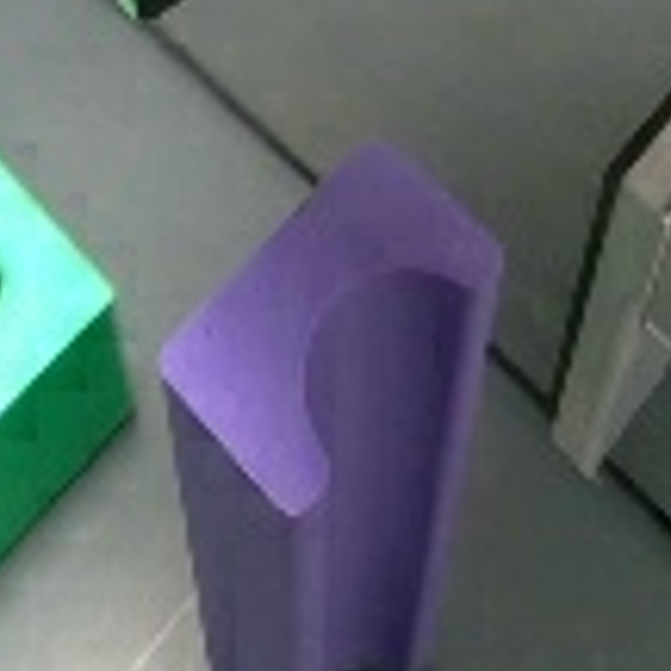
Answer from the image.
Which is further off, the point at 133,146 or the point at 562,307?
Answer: the point at 133,146
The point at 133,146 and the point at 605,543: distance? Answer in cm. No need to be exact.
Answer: 22 cm
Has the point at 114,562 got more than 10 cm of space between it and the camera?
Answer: yes
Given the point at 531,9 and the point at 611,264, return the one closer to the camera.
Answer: the point at 611,264
